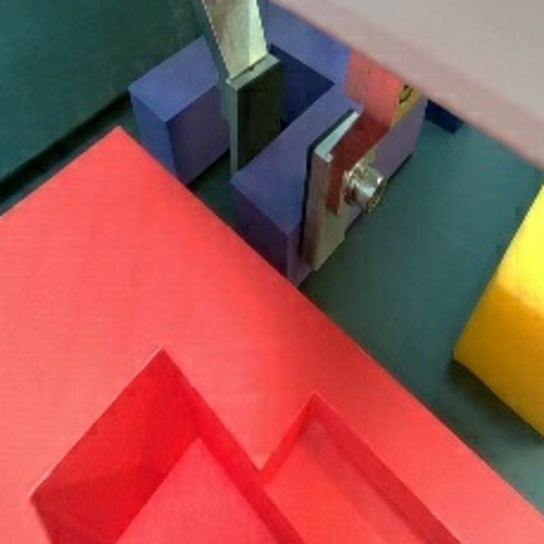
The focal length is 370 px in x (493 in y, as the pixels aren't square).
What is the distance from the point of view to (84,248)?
100 millimetres

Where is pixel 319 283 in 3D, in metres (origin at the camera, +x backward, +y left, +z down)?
(-0.160, -0.020, 0.004)

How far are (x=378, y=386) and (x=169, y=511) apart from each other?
0.237ft

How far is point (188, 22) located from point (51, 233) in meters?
0.179

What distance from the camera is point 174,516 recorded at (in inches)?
4.32

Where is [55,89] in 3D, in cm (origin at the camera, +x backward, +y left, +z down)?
(-20.0, 11.8, -7.5)

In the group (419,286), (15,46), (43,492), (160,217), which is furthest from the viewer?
(15,46)

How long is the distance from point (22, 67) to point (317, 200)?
0.564 ft

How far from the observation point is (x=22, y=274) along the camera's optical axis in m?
0.096

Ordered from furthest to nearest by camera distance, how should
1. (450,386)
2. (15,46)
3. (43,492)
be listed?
(15,46) > (450,386) > (43,492)

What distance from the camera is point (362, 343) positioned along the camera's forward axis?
146mm

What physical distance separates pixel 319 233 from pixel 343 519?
0.075 meters

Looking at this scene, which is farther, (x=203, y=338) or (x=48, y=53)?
(x=48, y=53)

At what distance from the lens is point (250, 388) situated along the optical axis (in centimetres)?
8.0

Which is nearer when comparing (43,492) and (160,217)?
(43,492)

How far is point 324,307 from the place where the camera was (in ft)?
0.505

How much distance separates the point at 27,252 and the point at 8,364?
0.026 meters

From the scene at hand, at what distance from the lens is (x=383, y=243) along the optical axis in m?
0.169

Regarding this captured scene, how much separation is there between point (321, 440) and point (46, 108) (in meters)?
0.199

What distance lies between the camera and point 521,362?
119 mm

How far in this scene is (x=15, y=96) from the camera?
190 millimetres

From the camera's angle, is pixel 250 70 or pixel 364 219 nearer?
pixel 250 70

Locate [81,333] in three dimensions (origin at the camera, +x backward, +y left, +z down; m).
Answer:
(-0.087, 0.046, 0.011)
